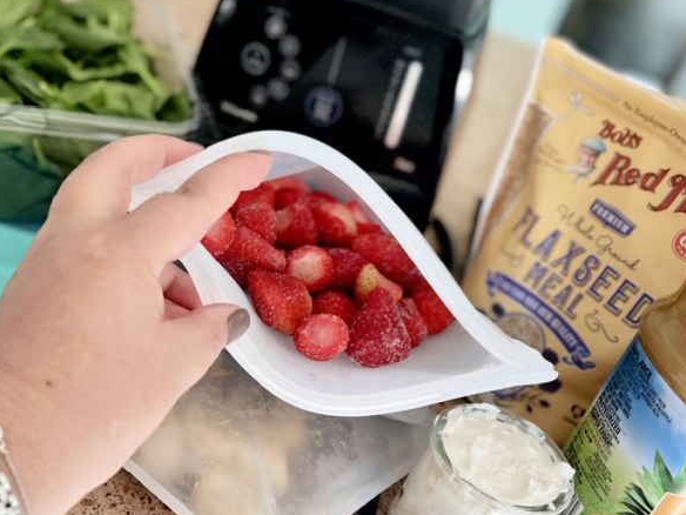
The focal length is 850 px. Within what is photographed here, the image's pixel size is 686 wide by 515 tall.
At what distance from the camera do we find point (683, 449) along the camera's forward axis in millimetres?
489

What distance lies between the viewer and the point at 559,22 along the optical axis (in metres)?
2.96

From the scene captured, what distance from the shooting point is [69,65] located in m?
0.76

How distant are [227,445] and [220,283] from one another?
11cm

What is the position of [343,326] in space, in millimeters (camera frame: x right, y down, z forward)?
(0, 46, 570)

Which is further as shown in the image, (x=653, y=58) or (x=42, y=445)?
(x=653, y=58)

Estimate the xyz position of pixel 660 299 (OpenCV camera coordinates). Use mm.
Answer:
(209, 28, 588)

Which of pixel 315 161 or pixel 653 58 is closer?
pixel 315 161

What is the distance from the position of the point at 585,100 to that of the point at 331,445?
1.04 feet

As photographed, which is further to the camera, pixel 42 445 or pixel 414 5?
pixel 414 5

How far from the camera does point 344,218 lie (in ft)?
2.15

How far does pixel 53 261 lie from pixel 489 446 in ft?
0.95

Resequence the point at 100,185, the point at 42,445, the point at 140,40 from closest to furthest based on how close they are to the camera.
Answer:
the point at 42,445 < the point at 100,185 < the point at 140,40

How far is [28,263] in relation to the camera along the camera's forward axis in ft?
1.46

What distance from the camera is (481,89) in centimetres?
128

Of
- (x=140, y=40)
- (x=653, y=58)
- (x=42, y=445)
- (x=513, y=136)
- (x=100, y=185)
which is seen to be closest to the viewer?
(x=42, y=445)

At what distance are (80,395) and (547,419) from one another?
1.28 ft

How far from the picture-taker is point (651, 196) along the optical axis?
62 centimetres

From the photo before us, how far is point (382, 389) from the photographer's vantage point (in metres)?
0.56

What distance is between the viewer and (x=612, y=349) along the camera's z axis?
2.10 ft

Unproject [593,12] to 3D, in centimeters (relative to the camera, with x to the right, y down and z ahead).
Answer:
(89, -87, 315)

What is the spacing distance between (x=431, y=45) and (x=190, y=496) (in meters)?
0.41

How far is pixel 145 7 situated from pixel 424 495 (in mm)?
669
